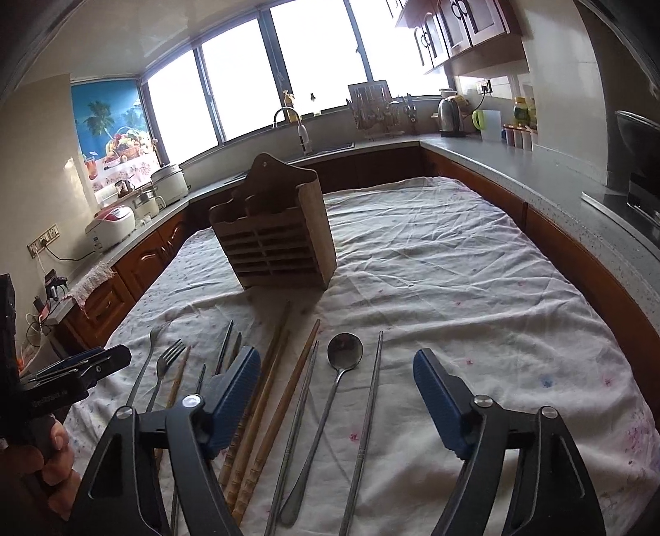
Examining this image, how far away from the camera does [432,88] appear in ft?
4.666

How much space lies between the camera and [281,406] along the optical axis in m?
0.204

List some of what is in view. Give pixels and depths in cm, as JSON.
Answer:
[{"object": "spoon", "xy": [338, 371], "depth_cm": 22.5}]

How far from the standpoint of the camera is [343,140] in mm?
1614

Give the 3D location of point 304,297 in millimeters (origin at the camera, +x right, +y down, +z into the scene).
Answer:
(-40, 19, 330)

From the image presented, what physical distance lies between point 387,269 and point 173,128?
2.542 metres

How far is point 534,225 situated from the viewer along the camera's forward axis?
374 mm

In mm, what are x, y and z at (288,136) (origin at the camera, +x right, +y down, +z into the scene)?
(-347, -1080, 1633)

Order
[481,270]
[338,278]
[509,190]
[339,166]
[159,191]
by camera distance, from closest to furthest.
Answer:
[481,270]
[338,278]
[509,190]
[339,166]
[159,191]

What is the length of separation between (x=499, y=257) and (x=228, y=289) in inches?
16.44

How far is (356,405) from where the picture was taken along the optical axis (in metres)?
0.192

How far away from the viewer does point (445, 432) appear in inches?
2.83

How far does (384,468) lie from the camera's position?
0.461ft

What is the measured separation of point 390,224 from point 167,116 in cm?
252.1

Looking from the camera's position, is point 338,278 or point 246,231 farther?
point 338,278

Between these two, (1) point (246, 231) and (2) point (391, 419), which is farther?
(1) point (246, 231)

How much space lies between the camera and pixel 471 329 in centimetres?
21.9

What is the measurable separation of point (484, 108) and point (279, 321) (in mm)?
1714
